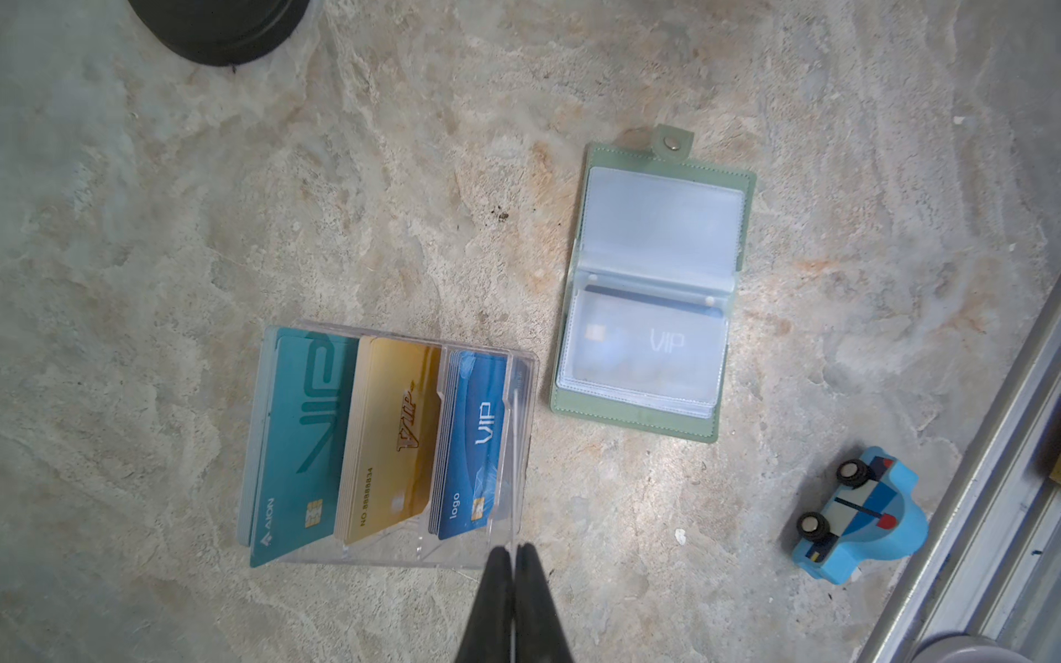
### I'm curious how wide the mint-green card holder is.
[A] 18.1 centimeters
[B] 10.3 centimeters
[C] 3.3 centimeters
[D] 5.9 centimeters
B

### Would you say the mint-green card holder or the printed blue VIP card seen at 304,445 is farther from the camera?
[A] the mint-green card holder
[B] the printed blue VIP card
A

